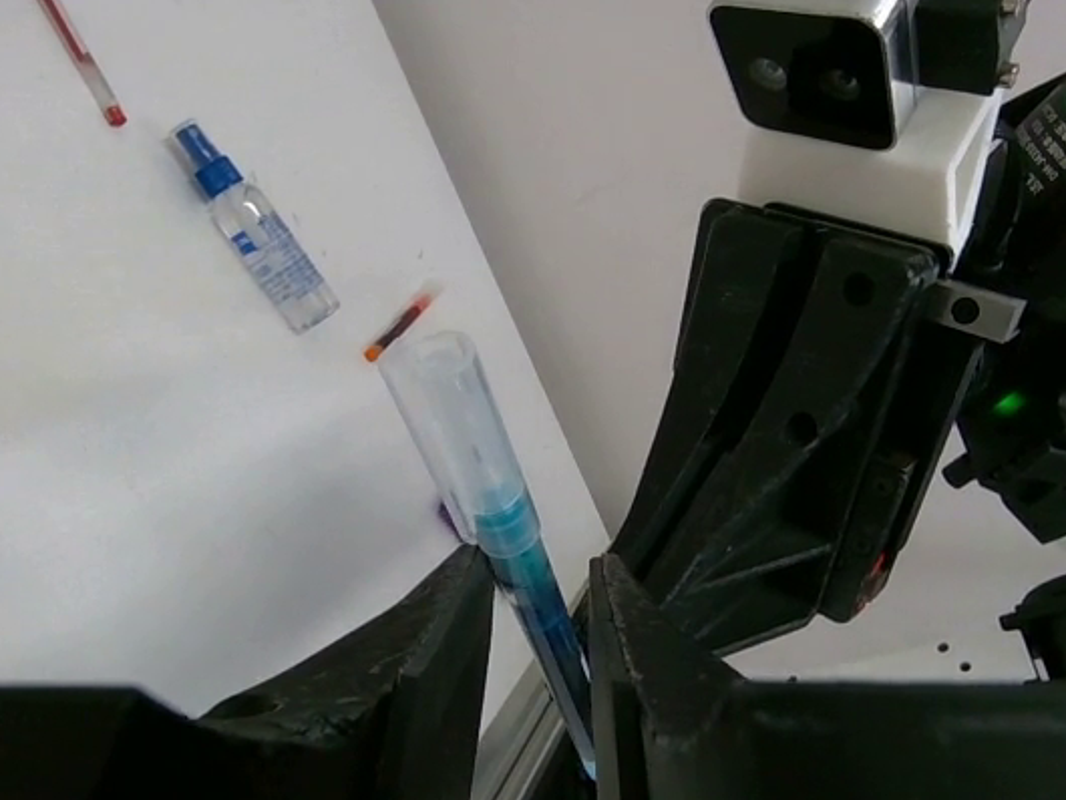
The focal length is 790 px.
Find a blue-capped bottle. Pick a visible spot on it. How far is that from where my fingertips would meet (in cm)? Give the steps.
Where the fingertips would meet: pixel (535, 566), depth ≈ 14.9 cm
Blue-capped bottle: pixel (242, 214), depth ≈ 46.2 cm
Ahead = object depth - fingertip depth = 46.2 - 14.9 = 31.3 cm
Right of the fingertips ≈ -18.5 cm
Down from the fingertips ≈ -17.2 cm
Total distance = √(ahead² + right² + down²) = √(31.3² + (-18.5)² + (-17.2)²) = 40.2 cm
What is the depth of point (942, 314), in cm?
18.2
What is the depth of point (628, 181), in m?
0.766
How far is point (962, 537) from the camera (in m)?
0.772
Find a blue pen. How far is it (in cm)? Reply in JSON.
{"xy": [507, 531], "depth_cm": 13.4}
